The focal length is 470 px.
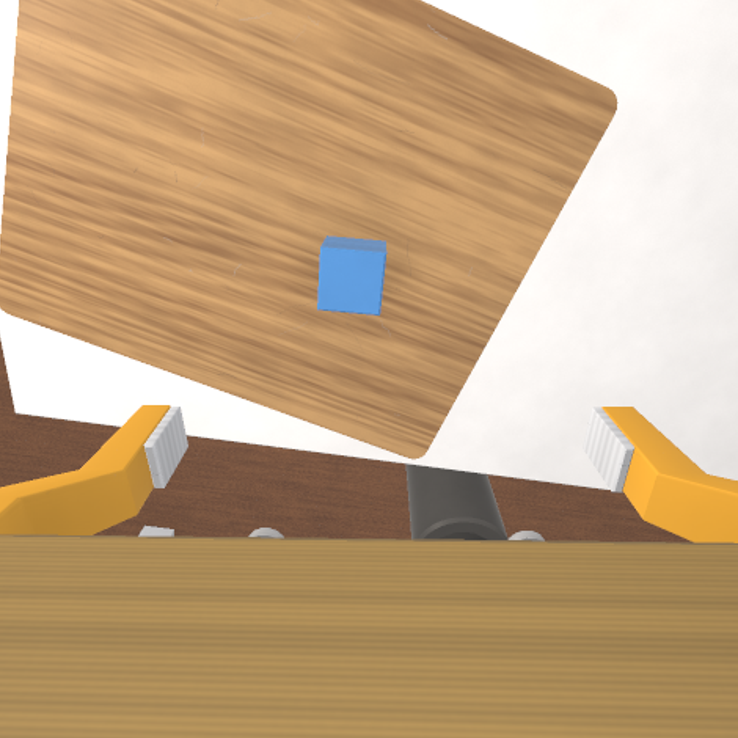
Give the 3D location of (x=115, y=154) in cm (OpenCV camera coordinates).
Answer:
(-17.8, -15.0, 31.4)

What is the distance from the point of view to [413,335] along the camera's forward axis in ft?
1.211

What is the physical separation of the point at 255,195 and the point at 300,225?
0.038 m

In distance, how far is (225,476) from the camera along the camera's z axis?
142.4cm

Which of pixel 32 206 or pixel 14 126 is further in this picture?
pixel 32 206

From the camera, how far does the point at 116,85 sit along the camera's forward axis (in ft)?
0.968

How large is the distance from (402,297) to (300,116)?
0.144 meters

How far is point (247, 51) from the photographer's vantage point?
285 mm

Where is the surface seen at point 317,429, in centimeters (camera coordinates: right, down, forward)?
(-4.5, 5.2, 41.1)

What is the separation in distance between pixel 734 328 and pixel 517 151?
0.218 m

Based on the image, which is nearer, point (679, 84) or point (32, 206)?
point (679, 84)

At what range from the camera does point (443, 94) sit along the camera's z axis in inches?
11.60

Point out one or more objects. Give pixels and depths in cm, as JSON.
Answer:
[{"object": "block", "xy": [350, 275], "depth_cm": 30.5}]

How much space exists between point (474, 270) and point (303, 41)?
190 mm

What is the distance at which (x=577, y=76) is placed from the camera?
28.9cm

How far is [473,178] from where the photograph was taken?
12.47 inches

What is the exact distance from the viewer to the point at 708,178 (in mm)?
315
